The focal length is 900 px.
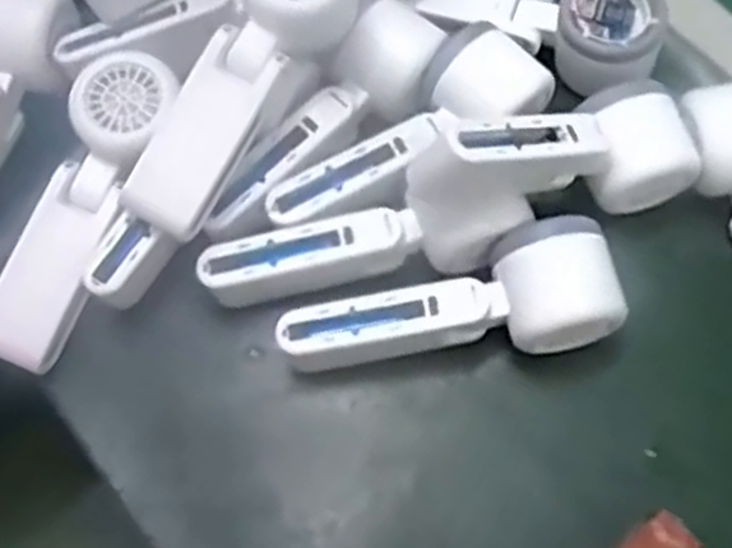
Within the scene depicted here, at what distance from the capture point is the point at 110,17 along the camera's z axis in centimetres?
48.1

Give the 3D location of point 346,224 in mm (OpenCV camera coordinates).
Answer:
(-9, -25, 447)

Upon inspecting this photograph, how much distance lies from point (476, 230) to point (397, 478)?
0.126m

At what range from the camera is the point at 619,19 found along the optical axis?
476 millimetres

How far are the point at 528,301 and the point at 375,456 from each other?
106mm

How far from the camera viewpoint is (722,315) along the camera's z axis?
47.2 centimetres

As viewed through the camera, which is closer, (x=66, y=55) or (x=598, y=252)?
(x=598, y=252)

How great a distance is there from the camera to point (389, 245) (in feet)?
1.464

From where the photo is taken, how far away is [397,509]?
443mm

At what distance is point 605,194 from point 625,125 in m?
0.037

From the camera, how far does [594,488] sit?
0.442 metres

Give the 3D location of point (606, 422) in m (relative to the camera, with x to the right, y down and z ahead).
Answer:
(0.119, 0.072, 0.452)

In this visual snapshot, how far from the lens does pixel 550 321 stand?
431 mm

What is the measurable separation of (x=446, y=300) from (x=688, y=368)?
0.436 feet

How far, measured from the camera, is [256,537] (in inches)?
17.23

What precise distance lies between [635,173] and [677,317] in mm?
80

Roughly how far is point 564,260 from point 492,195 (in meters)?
0.046

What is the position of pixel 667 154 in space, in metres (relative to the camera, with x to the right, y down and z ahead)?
(0.154, -0.061, 0.453)

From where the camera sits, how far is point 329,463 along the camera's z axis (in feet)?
1.482
